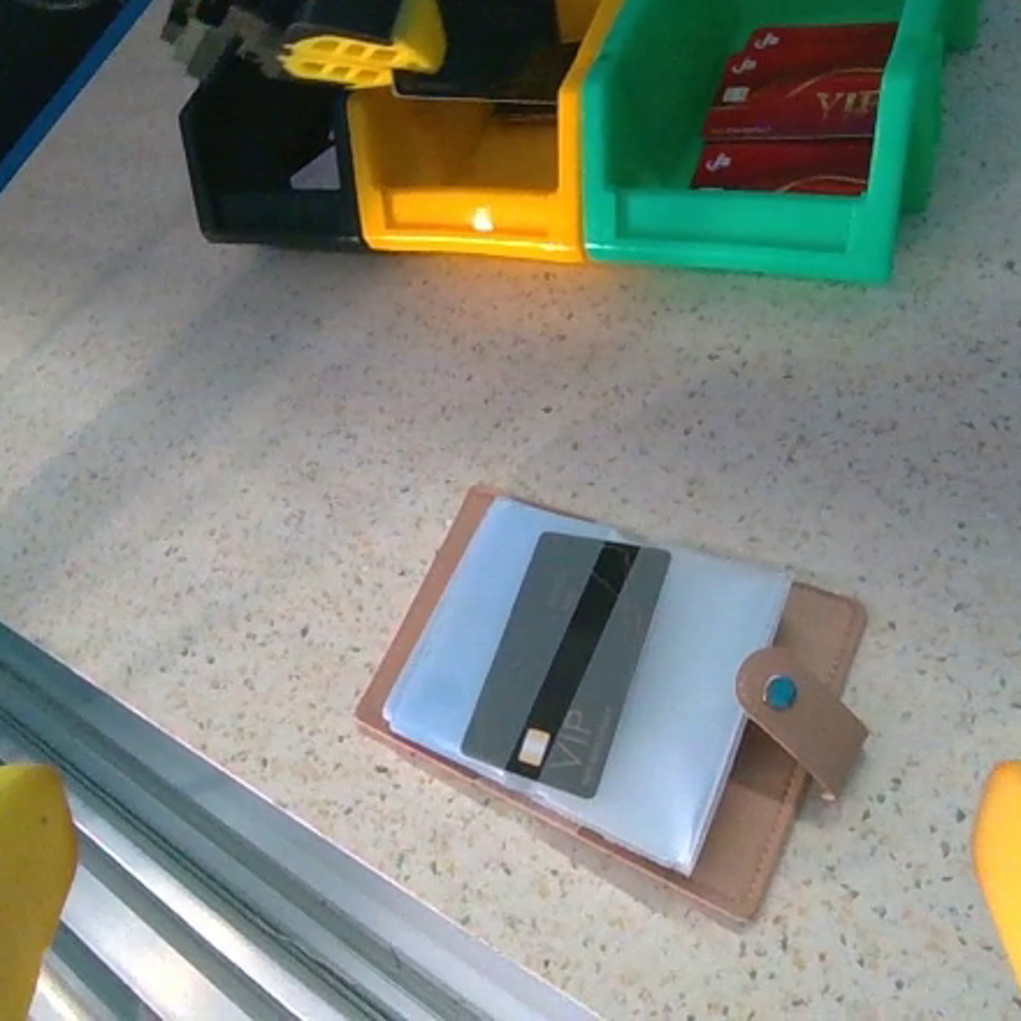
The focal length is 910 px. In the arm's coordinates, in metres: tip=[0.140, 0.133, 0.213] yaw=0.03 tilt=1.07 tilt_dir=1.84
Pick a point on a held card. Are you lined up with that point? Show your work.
Held card: pixel (493, 35)
Spot straight below the gripper: (807, 955)
Gap right in the image ~ -0.061 m
Gap up in the image ~ 0.349 m
Image right, in the arm's axes = (cos(yaw), sin(yaw)) = (cos(0.03), sin(0.03)) = (1.000, 0.030)
Image up, in the arm's axes = (-sin(yaw), cos(yaw)) = (-0.030, 1.000)
Move = gap right * image right + gap up * image up = -0.061 * (1.000, 0.030) + 0.349 * (-0.030, 1.000) = (-0.071, 0.347) m
Target = tip + move = (0.140, 0.133) + (-0.071, 0.347) = (0.069, 0.480) m
Length of the move = sqrt((-0.071)**2 + 0.347**2) = 0.354 m
Lined up (within 0.02 m)? 0.354 >= 0.02, so no
